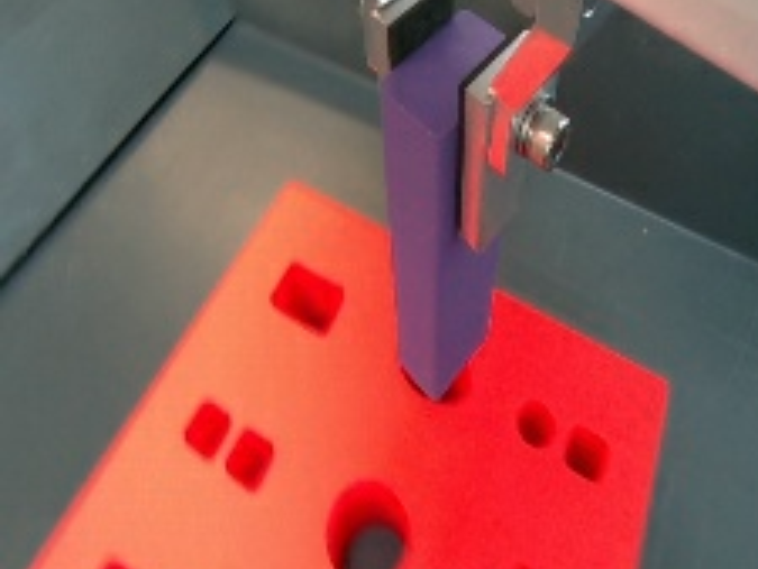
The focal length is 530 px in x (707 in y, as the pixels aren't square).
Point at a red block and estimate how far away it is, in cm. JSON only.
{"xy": [210, 567], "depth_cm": 22.2}
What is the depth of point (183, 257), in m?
0.35
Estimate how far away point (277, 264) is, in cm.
29.0
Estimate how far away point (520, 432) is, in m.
0.27
